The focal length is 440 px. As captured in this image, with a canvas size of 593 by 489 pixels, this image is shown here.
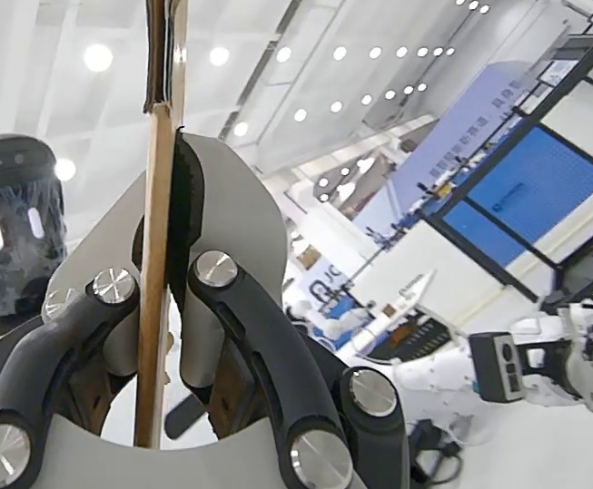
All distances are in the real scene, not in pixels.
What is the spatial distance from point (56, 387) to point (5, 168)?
1.503ft

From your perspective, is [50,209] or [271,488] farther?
[50,209]

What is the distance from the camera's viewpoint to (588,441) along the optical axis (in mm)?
2070

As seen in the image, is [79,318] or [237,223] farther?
[237,223]

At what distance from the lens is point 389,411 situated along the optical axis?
0.261 feet

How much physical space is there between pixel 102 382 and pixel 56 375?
16 mm

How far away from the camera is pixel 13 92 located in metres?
3.118

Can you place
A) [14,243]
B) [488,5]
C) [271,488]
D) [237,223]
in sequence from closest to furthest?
1. [271,488]
2. [237,223]
3. [14,243]
4. [488,5]

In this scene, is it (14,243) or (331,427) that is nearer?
(331,427)

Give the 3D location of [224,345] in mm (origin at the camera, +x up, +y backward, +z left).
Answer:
(-20, -88, 15)

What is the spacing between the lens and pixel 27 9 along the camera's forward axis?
278.5 cm

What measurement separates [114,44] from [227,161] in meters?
4.189

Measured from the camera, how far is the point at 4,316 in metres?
0.460

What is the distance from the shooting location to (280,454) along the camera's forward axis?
0.068m

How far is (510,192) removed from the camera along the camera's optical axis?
3.971 m

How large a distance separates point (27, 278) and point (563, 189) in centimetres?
415.2

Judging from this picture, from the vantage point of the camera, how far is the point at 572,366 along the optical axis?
52.6 cm

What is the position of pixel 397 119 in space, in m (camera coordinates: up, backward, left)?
(2.163, -8.299, -1.733)

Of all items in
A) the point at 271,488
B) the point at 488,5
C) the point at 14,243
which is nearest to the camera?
the point at 271,488

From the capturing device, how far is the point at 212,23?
4.310 m

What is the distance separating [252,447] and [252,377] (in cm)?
1.3

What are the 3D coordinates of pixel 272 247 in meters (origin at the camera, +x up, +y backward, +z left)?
(-0.002, -0.107, 0.007)
